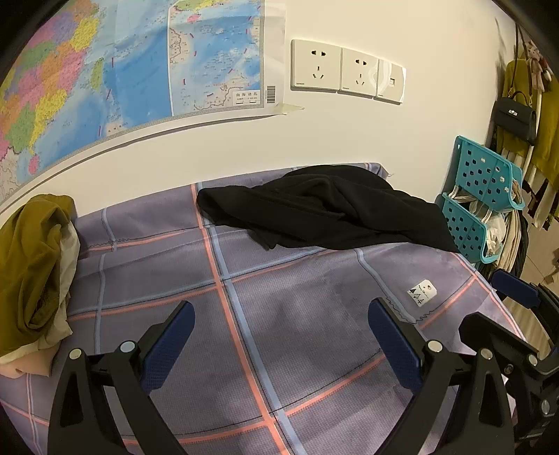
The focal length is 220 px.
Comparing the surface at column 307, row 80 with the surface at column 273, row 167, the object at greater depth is the surface at column 273, row 167.
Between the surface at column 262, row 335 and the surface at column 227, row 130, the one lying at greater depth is the surface at column 227, row 130.
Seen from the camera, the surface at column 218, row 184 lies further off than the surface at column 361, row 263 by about 7.3cm.
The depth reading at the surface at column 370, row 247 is 26.4cm.
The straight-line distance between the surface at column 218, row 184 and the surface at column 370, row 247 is 24.3cm.
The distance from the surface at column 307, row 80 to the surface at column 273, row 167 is 15.9cm.
